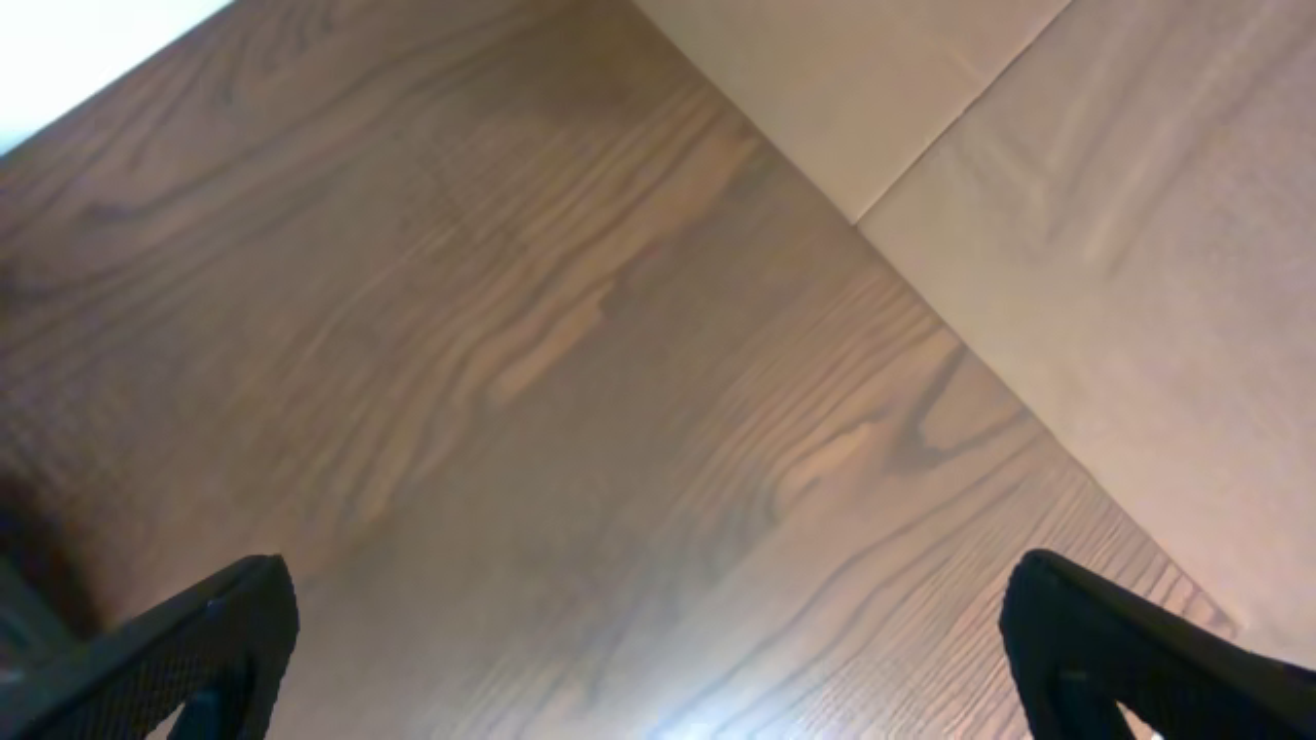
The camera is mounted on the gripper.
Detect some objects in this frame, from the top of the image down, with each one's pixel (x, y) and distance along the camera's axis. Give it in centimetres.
beige cardboard box: [852, 93]; 39.0 cm
beige cardboard box: [1121, 227]; 30.6 cm

